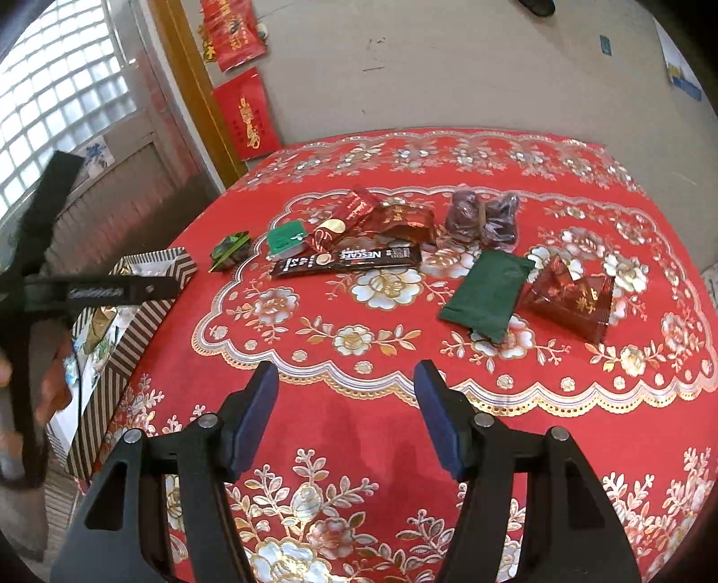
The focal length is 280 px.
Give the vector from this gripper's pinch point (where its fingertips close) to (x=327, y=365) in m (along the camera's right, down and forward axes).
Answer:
(-0.013, 0.016, 0.069)

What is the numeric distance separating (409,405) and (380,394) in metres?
0.02

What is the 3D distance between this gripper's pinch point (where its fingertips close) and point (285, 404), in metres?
0.08

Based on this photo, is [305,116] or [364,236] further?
[305,116]

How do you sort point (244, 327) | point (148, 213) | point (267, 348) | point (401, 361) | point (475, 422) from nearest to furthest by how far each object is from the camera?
point (475, 422) → point (401, 361) → point (267, 348) → point (244, 327) → point (148, 213)

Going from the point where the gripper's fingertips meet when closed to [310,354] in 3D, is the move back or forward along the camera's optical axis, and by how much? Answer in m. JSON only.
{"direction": "forward", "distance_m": 0.079}

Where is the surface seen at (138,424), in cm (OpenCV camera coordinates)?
(-20.2, 12.8, 19.3)

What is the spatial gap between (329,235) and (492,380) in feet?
0.66

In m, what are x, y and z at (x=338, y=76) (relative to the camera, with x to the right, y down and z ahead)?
(-0.013, -0.500, 0.491)

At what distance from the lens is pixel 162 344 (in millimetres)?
259

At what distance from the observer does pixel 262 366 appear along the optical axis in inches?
4.24

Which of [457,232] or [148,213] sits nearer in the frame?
[457,232]

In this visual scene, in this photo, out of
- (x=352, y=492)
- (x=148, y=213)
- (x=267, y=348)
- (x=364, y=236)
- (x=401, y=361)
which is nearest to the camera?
(x=352, y=492)

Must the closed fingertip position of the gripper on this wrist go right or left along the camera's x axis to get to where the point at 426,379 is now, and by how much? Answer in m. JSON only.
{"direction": "right", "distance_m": 0.030}

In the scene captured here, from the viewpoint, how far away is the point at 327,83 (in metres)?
0.51

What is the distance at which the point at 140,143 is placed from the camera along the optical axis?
0.47 m

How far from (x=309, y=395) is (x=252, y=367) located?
0.06m

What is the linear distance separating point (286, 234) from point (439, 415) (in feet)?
0.85

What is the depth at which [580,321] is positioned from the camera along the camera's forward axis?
14.4cm

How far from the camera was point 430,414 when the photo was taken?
9.0cm

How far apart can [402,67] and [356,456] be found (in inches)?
26.07

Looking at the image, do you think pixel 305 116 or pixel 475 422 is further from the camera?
pixel 305 116

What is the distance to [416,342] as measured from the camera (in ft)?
0.63

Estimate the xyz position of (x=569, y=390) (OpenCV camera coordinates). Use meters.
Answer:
(0.151, 0.065, 0.131)

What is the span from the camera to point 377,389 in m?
0.18

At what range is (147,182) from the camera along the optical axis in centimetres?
52.5

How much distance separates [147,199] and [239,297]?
525mm
